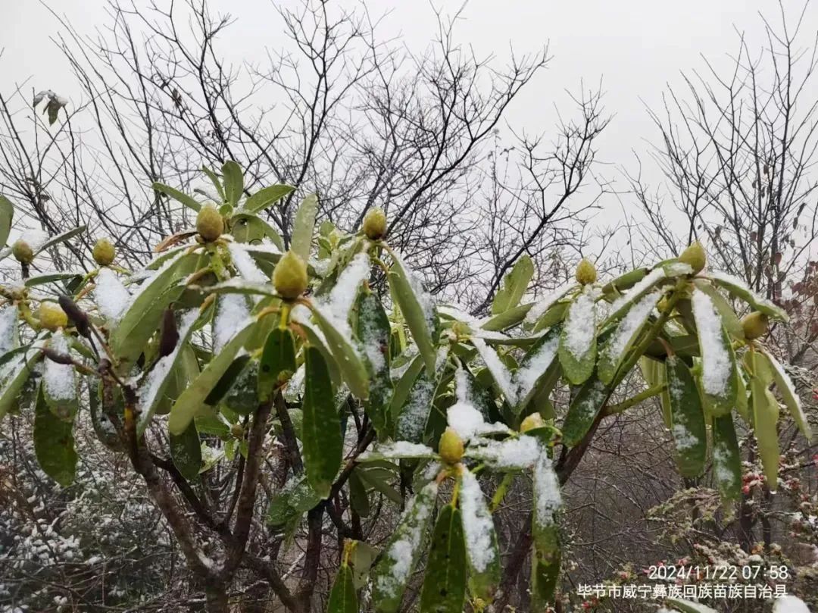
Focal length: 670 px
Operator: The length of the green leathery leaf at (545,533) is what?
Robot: Maybe 4 in.
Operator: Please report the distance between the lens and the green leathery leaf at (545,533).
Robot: Depth: 18 in.
